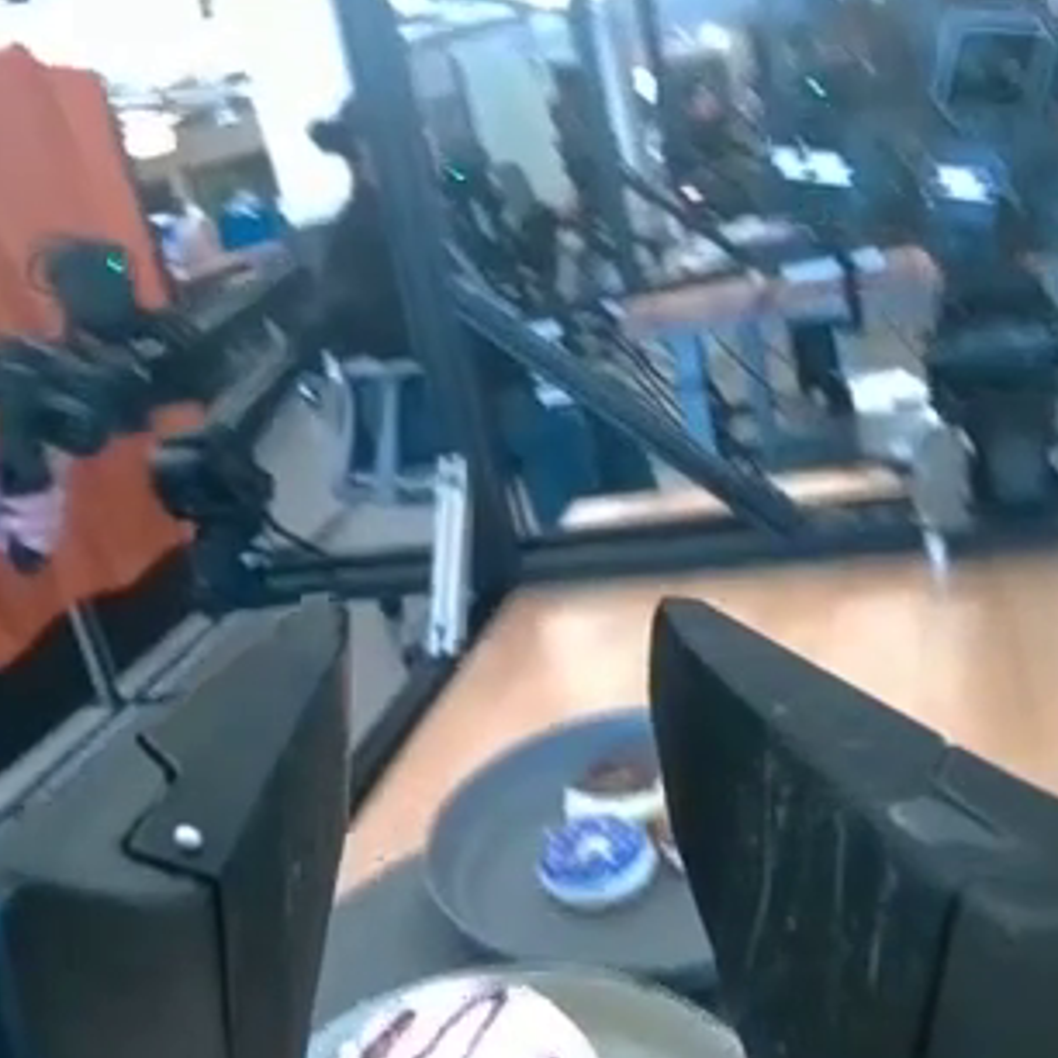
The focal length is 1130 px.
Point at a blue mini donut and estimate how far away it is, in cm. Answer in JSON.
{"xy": [603, 862], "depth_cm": 47.3}
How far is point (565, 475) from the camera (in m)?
0.900
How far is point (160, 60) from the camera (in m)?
3.174
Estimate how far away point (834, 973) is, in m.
0.075
